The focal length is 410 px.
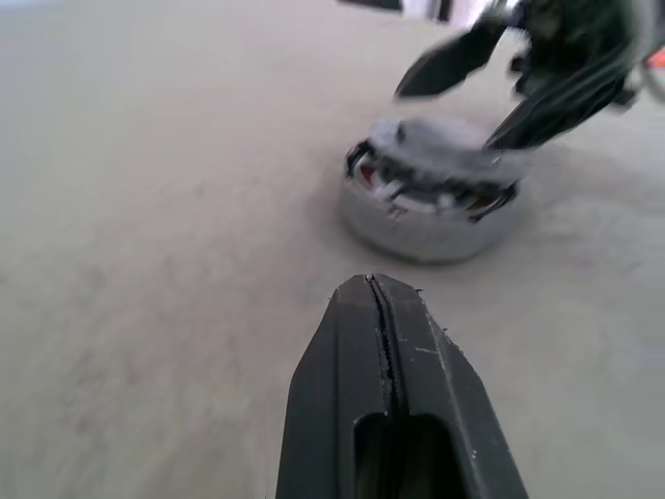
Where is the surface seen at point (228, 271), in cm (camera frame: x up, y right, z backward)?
(-1.0, -4.9, -19.4)

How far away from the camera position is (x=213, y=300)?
18.0cm

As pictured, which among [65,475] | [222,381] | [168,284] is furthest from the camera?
[168,284]

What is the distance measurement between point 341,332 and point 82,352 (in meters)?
0.132

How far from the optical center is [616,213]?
25.4cm

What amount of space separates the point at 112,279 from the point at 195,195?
0.231ft

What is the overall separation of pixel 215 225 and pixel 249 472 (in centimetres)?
12.9

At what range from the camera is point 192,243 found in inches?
8.11

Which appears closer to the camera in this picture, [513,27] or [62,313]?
[62,313]

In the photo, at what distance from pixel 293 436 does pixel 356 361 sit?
0.57 inches

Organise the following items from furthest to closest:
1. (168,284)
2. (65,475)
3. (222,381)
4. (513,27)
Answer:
(513,27) > (168,284) > (222,381) > (65,475)

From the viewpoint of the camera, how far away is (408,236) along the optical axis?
201mm

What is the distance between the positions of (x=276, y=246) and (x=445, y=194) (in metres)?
0.089

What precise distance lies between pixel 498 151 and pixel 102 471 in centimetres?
21.5

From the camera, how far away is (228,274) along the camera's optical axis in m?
0.192

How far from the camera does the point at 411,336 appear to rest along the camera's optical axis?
6.8 cm

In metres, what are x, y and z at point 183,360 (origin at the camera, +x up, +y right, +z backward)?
(-0.042, -0.058, -0.157)

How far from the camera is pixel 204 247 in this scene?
205 millimetres

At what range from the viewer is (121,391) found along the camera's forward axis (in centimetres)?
14.6

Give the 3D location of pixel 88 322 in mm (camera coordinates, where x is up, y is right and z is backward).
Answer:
(-29, -100, -167)

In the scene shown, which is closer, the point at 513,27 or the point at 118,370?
the point at 118,370

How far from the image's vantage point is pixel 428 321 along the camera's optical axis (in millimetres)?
71

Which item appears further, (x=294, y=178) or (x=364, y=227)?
(x=294, y=178)
